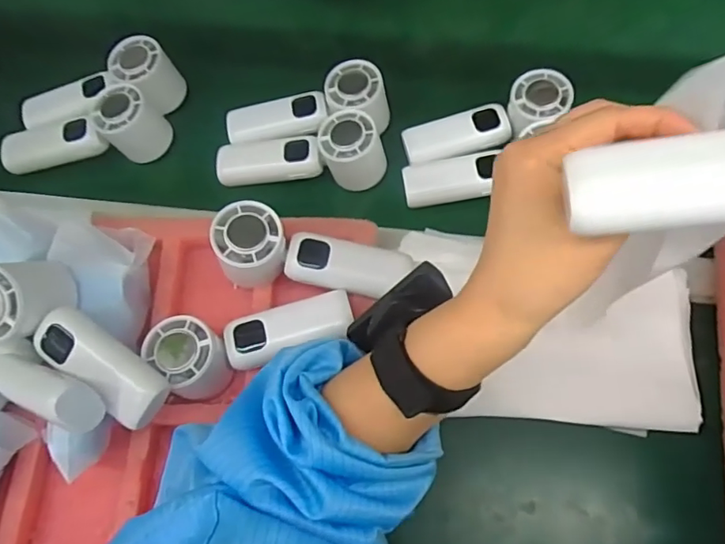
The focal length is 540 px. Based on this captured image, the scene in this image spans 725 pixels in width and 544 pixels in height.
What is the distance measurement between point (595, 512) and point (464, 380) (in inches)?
8.57

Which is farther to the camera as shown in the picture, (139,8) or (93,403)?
(139,8)

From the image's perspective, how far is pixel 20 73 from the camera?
23.93 inches

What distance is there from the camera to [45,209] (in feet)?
1.433

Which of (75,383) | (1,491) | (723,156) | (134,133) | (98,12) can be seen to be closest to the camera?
(723,156)

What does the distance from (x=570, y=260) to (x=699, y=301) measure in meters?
0.289

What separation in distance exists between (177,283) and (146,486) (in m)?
0.161

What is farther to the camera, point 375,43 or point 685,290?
point 375,43

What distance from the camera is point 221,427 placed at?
1.012 feet

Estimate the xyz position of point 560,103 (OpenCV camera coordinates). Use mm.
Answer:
(178, -152, 484)

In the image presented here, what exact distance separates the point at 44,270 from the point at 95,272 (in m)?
0.037

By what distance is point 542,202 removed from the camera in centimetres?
24.4

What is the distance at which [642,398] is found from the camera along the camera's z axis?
431 millimetres

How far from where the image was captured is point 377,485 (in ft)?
1.060

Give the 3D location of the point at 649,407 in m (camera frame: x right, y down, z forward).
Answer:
(0.227, 0.107, 0.426)

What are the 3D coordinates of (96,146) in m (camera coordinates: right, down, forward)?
(-0.255, -0.120, 0.517)

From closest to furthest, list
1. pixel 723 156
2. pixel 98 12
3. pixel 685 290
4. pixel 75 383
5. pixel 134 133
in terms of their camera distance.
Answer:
pixel 723 156, pixel 75 383, pixel 685 290, pixel 134 133, pixel 98 12

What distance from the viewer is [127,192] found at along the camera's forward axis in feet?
1.659

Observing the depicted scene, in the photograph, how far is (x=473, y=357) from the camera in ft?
0.885

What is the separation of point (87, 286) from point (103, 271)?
17 mm

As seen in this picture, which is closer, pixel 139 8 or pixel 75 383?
pixel 75 383

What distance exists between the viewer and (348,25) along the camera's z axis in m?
0.690

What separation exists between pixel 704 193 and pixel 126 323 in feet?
1.251
